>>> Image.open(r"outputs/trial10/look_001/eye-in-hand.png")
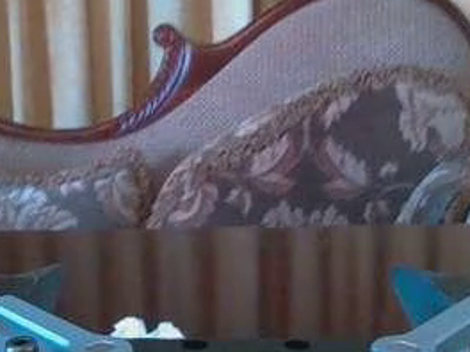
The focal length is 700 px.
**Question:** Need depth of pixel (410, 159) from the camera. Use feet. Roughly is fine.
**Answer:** 5

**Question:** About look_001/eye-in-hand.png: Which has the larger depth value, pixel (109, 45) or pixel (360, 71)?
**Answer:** pixel (109, 45)

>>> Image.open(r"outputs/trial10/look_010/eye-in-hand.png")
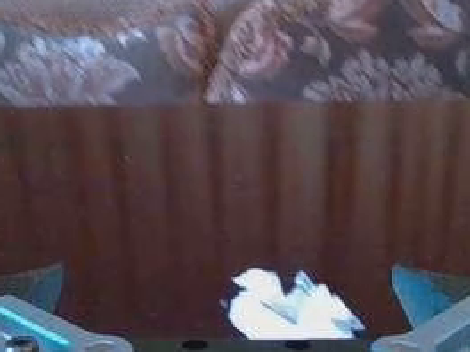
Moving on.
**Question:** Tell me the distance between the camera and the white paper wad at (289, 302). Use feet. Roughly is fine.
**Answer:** 1

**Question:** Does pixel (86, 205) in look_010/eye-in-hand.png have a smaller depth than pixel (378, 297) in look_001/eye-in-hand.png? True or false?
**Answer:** true

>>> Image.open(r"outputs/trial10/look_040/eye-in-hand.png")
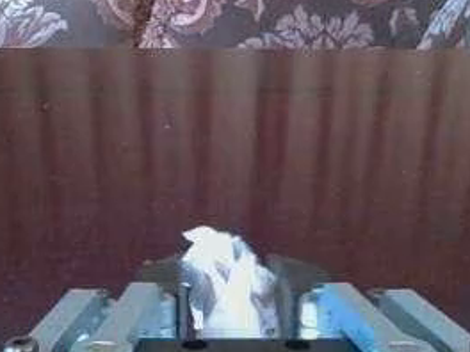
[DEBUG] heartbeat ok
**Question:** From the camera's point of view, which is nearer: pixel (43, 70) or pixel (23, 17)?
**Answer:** pixel (43, 70)

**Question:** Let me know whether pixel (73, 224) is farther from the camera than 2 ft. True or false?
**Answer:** false

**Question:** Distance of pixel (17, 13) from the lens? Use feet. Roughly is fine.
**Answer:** 4

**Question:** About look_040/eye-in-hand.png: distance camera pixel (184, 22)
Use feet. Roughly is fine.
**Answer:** 4

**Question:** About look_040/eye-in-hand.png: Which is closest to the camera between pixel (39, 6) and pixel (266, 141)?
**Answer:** pixel (266, 141)

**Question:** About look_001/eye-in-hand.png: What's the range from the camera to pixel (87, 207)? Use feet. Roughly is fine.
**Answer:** 5

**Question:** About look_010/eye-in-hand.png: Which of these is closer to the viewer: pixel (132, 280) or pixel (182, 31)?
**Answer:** pixel (132, 280)

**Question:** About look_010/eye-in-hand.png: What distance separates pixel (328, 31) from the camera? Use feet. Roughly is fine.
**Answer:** 4

